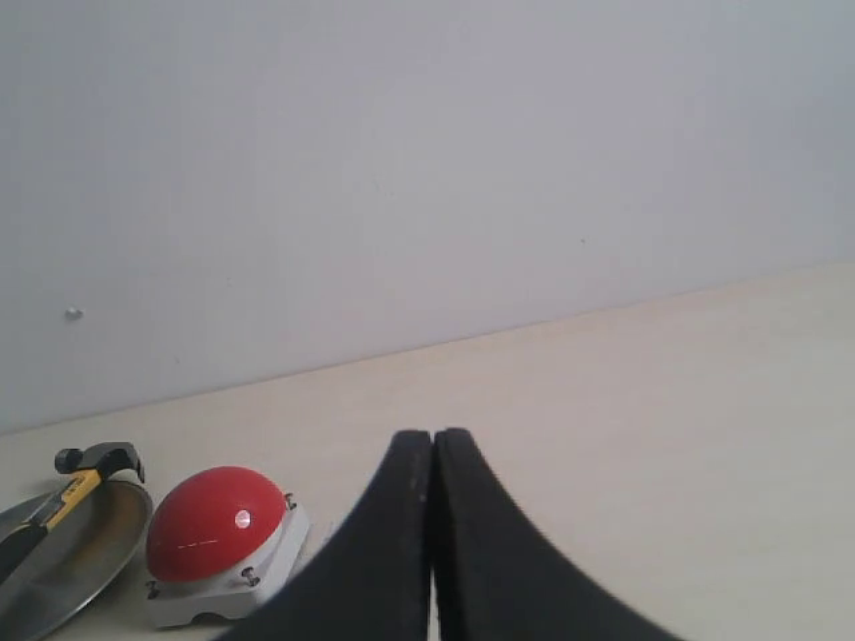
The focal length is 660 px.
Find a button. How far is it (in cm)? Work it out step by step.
Position in the image: (215, 522)
Endpoints: (144, 549), (305, 541)
Size in the image = sqrt((305 - 144)^2 + (549 - 541)^2) = 161 px
Actual size ≈ 9.9 cm
Distance = focal length * actual size / size in the image = 660 * 9.9 / 161 = 40.6 cm
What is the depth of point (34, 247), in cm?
66.1
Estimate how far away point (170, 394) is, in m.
0.73
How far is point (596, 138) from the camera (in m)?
0.62
